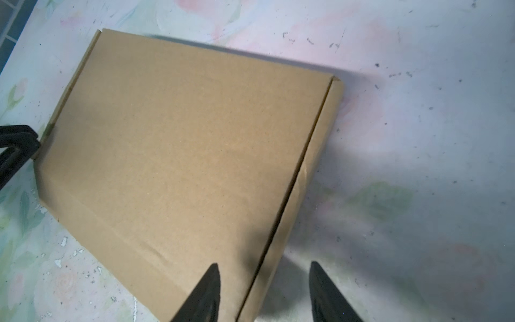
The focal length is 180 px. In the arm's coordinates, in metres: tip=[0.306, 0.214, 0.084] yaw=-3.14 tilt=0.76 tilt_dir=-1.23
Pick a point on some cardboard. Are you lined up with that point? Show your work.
Cardboard: pixel (185, 138)
Where the gripper would land if lowered vertically: (268, 264)
Error right in the picture: about -0.067 m
Error up in the picture: about 0.084 m
Picture right, in the arm's axes = (cos(yaw), sin(yaw)) = (cos(-3.14), sin(-3.14)) = (-1.000, -0.002)
Picture up, in the arm's axes = (-sin(yaw), cos(yaw)) = (0.002, -1.000)
Move = error right * picture right + error up * picture up = -0.067 * (-1.000, -0.002) + 0.084 * (0.002, -1.000) = (0.067, -0.084) m
New position = tip + move = (0.306, 0.214) + (0.067, -0.084) = (0.373, 0.130) m
Length of the move = sqrt(0.067^2 + (-0.084)^2) = 0.107 m
Lined up (within 0.02 m)? 0.107 >= 0.02, so no
